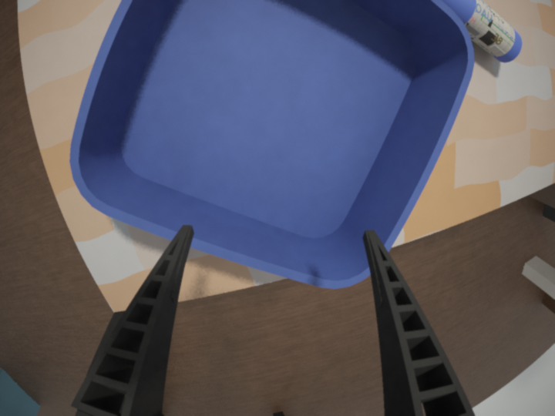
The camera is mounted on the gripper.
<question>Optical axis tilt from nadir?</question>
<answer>22 deg</answer>
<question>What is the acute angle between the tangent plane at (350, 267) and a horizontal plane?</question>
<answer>90 deg</answer>
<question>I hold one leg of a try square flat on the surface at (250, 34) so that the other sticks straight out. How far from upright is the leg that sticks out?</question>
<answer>0 deg</answer>
